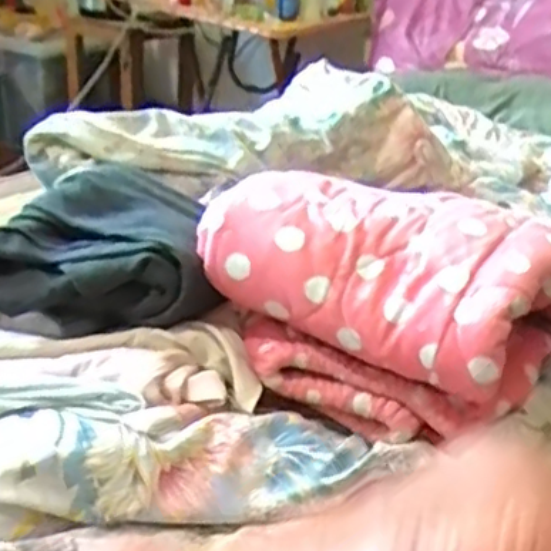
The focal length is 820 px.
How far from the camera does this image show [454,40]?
1857 millimetres

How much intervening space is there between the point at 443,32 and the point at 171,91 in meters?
0.834

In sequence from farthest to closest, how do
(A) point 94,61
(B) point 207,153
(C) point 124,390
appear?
1. (A) point 94,61
2. (B) point 207,153
3. (C) point 124,390

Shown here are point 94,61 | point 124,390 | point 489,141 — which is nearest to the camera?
point 124,390

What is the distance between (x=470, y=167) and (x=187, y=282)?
58.4cm

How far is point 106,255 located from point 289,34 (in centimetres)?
135.5

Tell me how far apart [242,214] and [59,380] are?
7.17 inches

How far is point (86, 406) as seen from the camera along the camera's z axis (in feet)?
1.927

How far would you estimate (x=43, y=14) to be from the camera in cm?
226.2

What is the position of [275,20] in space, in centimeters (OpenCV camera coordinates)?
(0.1, -55.1, 178.7)

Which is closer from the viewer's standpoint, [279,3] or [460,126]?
[460,126]

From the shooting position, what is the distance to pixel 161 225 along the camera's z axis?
0.677 metres

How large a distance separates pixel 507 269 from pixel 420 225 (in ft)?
0.266

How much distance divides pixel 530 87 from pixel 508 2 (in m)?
0.213

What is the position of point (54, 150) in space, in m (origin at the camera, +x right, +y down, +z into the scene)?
(-0.228, -0.129, 0.865)

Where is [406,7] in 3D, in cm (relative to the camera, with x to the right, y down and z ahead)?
(30.1, -61.4, 188.1)

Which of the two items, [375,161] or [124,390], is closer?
[124,390]

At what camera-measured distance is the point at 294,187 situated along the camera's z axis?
2.229 ft

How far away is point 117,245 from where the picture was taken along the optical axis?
0.641 m

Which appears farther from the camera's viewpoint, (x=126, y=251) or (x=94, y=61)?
(x=94, y=61)

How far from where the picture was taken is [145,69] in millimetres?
2266

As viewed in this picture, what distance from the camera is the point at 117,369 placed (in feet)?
2.041

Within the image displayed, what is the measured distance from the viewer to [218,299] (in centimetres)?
69.9
